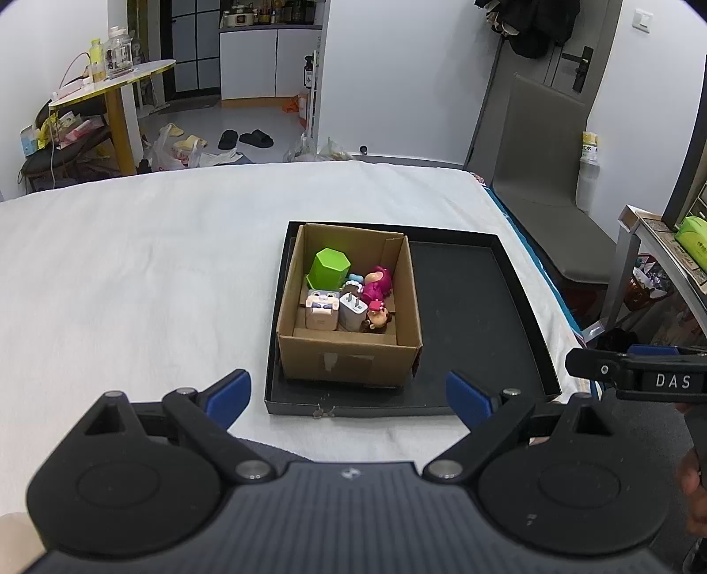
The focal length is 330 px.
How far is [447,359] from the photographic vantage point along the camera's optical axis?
445mm

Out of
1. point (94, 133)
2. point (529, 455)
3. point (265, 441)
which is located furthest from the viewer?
point (94, 133)

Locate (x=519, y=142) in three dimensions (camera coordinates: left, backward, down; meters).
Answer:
(-0.523, -0.850, -0.480)

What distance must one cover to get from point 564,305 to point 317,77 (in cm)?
158.7

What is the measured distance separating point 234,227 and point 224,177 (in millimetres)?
218

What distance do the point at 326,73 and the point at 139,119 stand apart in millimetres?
1976

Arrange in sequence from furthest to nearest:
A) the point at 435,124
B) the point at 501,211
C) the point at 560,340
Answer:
the point at 435,124, the point at 501,211, the point at 560,340

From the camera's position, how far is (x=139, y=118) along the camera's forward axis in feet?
7.141

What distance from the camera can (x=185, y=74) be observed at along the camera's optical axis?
2.364 meters

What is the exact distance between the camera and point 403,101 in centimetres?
150.4

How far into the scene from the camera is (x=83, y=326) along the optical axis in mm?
402

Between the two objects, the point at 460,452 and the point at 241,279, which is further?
the point at 241,279

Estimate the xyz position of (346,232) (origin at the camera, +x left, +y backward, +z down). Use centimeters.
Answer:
(0.7, -46.3, -9.1)

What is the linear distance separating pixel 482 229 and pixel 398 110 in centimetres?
120.8

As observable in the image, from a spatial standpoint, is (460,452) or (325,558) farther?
(460,452)

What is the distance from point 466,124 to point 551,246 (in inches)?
48.94

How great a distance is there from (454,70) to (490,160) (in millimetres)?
526

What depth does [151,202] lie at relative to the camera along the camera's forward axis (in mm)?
640

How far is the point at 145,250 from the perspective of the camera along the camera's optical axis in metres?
0.533

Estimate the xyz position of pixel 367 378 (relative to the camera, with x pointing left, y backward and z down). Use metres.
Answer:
(-0.019, -0.367, 0.092)

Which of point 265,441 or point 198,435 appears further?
point 265,441

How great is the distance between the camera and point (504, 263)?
1.880ft

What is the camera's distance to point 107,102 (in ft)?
2.819
